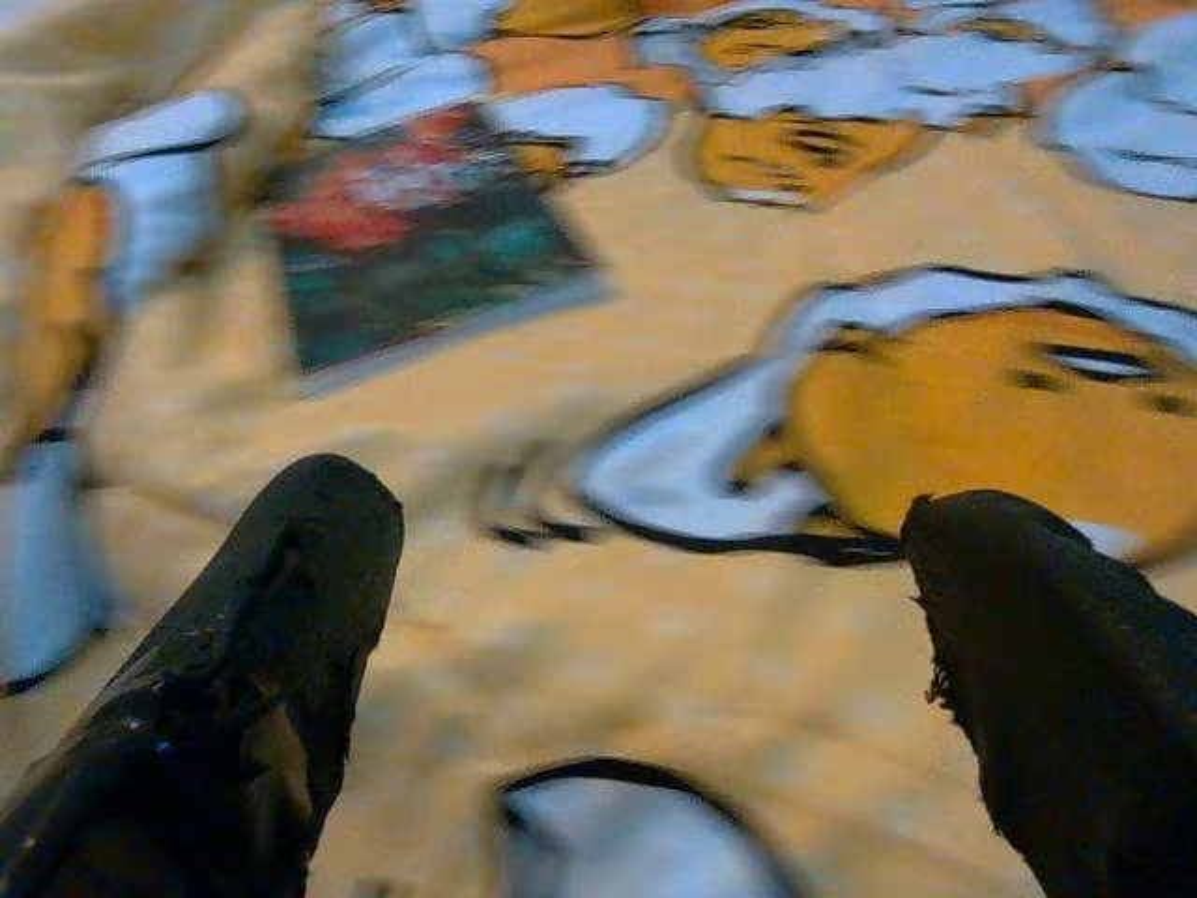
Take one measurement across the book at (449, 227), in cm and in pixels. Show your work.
True span ≈ 13.1 cm
Opposite edges: (285, 283), (542, 197)
Apparent span = sqrt((542 - 285)^2 + (283 - 197)^2) = 271 px
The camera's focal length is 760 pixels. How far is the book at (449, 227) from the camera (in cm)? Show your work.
Depth = focal length * true span / apparent span = 760 * 13.1 / 271 = 36.7 cm
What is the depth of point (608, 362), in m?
0.297
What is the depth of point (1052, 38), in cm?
50.1
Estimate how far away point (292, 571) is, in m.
0.072
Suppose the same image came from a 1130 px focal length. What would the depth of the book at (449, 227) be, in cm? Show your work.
Depth = focal length * true span / apparent span = 1130 * 13.1 / 271 = 54.6 cm
